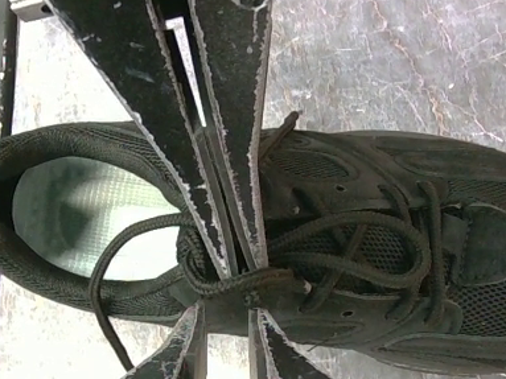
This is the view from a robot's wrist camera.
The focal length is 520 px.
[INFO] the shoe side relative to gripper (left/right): right
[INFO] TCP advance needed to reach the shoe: 28 mm
